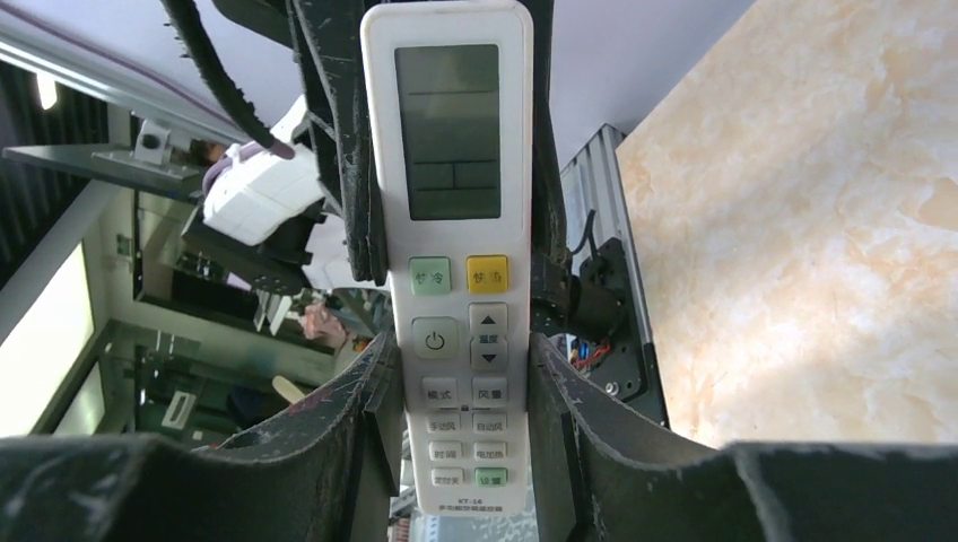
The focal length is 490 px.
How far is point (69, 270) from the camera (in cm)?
385.4
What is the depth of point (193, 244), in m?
0.43
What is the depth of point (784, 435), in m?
0.34
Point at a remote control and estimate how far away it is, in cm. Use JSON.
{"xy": [447, 50], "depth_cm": 10.2}
